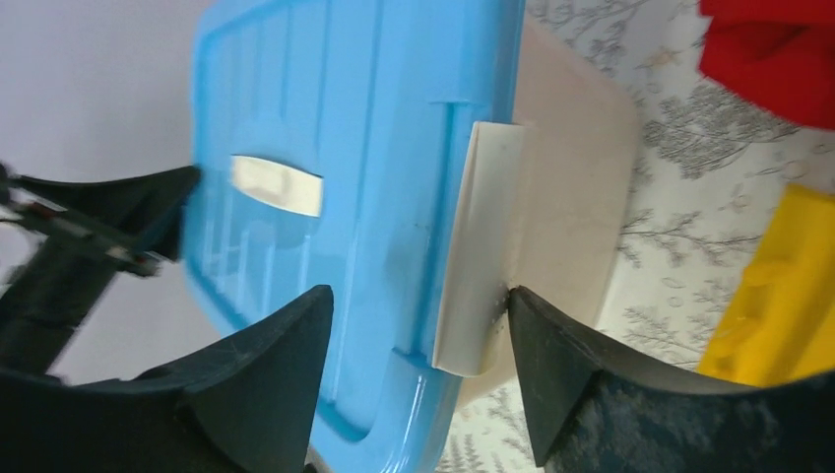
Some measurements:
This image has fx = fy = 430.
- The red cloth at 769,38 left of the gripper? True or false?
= false
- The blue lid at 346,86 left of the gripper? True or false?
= true
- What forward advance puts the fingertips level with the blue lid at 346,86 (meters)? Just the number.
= 0.085
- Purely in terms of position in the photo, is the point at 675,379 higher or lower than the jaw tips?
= lower
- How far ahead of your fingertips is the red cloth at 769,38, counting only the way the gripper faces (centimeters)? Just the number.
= 11.7
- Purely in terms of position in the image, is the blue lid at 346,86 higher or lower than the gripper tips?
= higher
